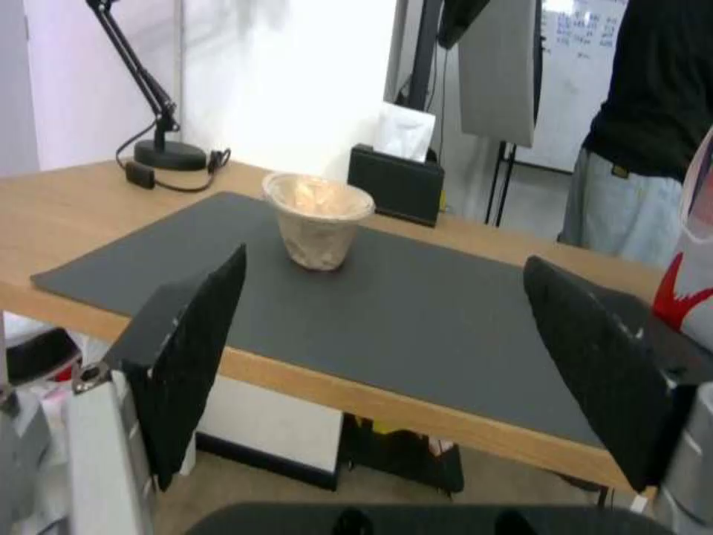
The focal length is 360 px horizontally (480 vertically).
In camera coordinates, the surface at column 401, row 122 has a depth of 804 millimeters.
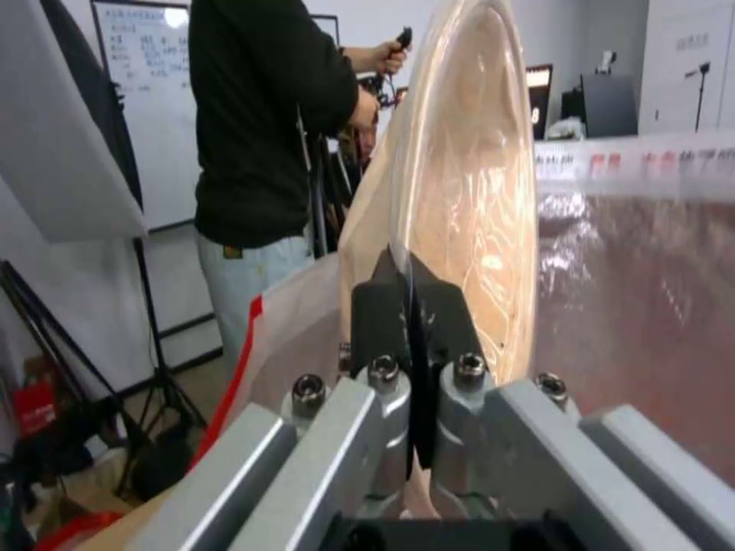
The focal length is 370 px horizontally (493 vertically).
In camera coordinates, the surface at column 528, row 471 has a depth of 75 millimeters.
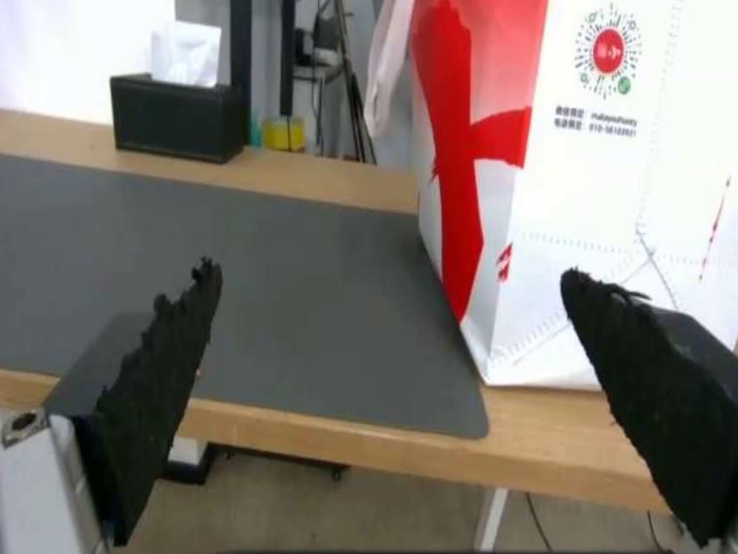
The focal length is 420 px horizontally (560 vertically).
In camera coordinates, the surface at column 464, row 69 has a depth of 325 millimeters.
